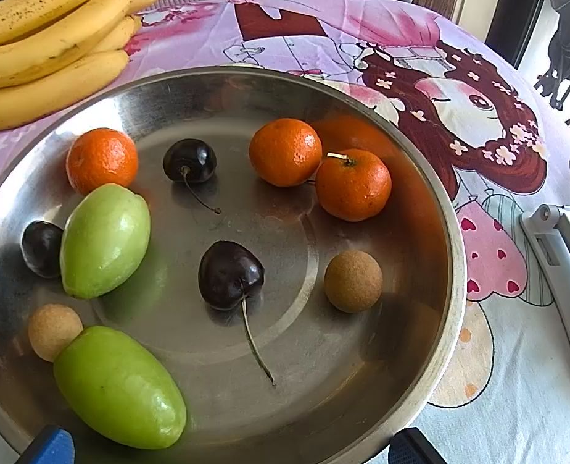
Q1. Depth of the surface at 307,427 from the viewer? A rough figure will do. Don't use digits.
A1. thirteen centimetres

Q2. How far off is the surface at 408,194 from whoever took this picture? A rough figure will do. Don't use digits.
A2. eighteen centimetres

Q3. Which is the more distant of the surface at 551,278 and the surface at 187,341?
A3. the surface at 551,278

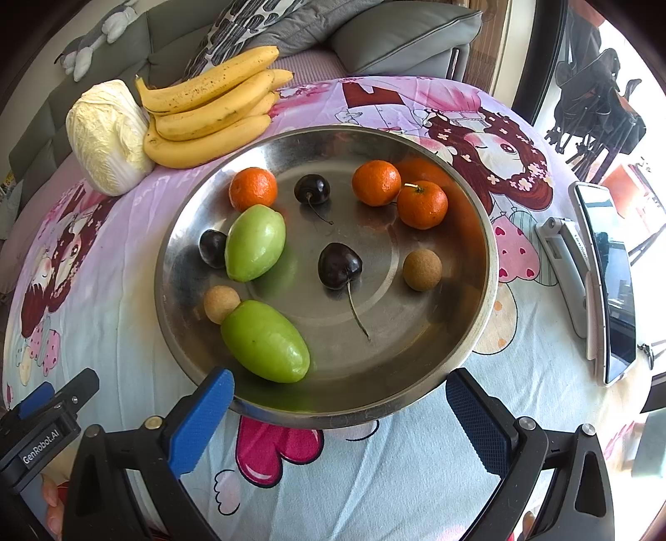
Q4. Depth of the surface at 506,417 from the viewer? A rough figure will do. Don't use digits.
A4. six centimetres

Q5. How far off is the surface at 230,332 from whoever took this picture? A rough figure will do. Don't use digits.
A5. thirteen centimetres

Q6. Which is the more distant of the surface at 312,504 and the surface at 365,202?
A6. the surface at 365,202

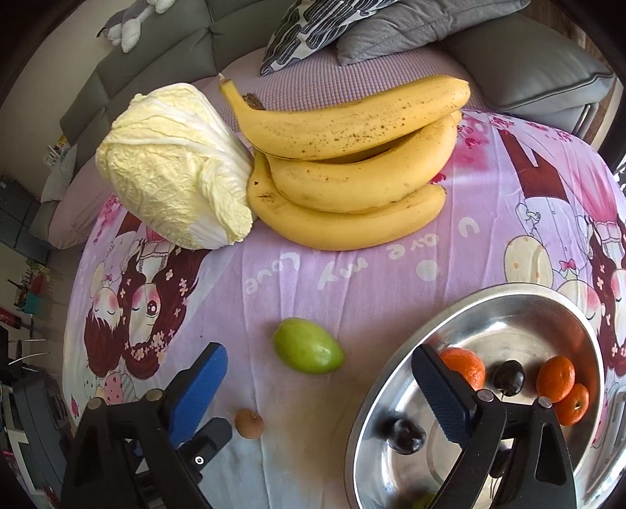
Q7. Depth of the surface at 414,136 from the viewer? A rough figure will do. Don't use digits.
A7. fifteen centimetres

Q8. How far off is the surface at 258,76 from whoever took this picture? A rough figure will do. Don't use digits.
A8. thirty-six centimetres

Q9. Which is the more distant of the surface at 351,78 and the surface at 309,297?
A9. the surface at 351,78

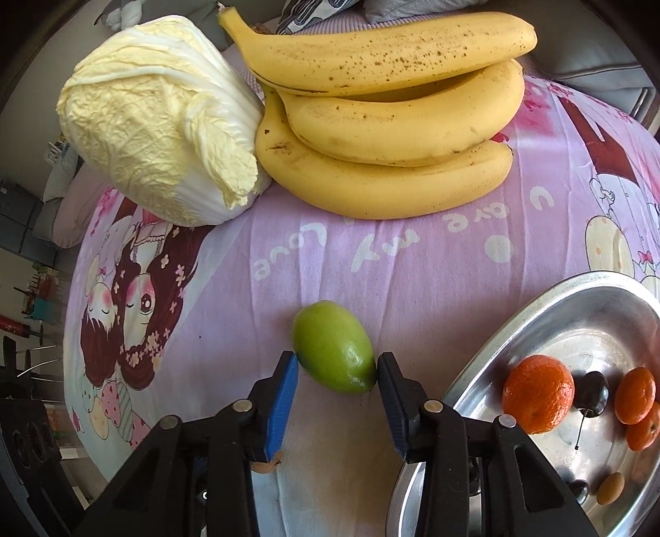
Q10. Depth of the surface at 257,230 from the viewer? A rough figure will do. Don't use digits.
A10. eighteen centimetres

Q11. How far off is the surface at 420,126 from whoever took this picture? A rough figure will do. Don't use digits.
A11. ten centimetres

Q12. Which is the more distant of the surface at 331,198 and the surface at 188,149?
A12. the surface at 331,198

